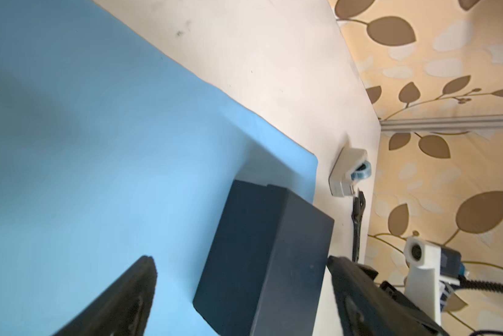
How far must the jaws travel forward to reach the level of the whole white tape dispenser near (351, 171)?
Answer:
31.1 cm.
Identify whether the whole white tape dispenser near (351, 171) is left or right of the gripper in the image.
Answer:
Right.
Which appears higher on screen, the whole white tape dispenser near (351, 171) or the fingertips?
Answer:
The whole white tape dispenser near (351, 171).
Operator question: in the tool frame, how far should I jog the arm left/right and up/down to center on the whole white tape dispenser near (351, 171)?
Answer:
Right by 23.2 cm, then down by 14.3 cm.
